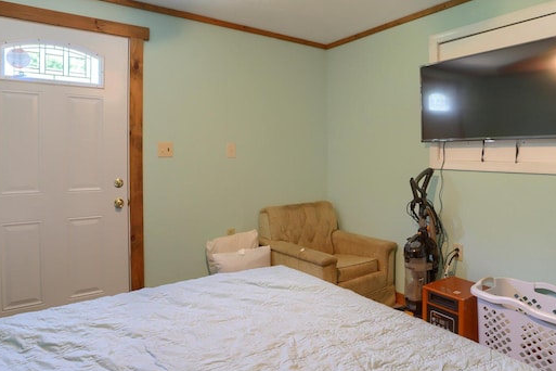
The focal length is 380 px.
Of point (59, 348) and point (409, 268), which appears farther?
point (409, 268)

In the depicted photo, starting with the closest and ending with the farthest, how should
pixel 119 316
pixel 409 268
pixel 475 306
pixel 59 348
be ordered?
pixel 59 348, pixel 119 316, pixel 475 306, pixel 409 268

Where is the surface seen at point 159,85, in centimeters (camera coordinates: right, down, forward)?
(-95, -81, 307)

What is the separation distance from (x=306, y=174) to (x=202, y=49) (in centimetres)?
158

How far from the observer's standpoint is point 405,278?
307 centimetres

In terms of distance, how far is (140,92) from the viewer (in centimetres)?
297

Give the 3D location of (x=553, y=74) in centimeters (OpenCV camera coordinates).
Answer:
(165, -67, 221)

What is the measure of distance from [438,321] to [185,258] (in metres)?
2.03

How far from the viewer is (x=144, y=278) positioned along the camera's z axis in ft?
10.1

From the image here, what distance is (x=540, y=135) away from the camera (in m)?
2.30

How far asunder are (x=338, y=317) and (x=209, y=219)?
79.1 inches

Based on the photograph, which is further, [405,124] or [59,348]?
[405,124]

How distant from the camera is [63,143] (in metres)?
2.74

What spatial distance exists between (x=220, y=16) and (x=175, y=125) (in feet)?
3.34

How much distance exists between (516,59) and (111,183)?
117 inches

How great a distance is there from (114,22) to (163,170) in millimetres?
1172

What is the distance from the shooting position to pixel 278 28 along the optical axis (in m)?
3.53

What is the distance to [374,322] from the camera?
4.97 ft

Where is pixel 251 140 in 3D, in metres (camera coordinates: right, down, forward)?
(-0.24, -0.43, 3.59)

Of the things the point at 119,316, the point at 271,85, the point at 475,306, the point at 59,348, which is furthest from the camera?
the point at 271,85

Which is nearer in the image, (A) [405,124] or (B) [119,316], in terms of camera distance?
(B) [119,316]

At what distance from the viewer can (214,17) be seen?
326 cm

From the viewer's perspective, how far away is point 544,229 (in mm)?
2414
